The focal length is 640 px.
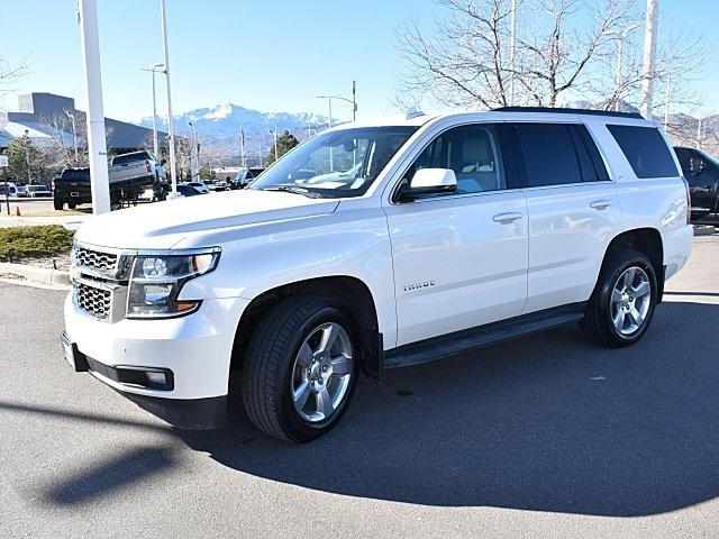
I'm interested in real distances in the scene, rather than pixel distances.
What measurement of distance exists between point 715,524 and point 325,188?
2.87 m

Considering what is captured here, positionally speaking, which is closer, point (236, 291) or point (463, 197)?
point (236, 291)

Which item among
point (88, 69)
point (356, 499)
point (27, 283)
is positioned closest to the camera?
point (356, 499)

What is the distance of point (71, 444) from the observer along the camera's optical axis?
383 cm

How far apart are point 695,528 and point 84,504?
9.52ft

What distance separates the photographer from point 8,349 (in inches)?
226

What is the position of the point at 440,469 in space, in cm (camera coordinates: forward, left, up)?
(348, -45, -110)

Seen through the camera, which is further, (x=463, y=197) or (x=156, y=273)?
(x=463, y=197)

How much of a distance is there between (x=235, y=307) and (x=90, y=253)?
1026 mm

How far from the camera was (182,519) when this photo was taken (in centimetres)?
302

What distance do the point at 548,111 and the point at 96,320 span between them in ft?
12.7

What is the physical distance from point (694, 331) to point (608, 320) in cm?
135

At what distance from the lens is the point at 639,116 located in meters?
6.12

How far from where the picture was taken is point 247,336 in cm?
375

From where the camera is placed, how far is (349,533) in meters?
2.90

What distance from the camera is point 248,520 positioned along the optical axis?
302cm

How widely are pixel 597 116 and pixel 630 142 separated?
0.45m

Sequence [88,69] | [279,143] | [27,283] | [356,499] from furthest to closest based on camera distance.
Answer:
[279,143] > [88,69] > [27,283] > [356,499]

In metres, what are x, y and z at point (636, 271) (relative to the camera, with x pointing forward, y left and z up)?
(5.75, -2.50, -0.02)

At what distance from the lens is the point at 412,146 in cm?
426

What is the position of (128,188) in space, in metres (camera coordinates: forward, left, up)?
(21.56, 7.83, 2.76)

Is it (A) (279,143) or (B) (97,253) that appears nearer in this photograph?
(B) (97,253)

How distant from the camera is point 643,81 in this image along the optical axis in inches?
557
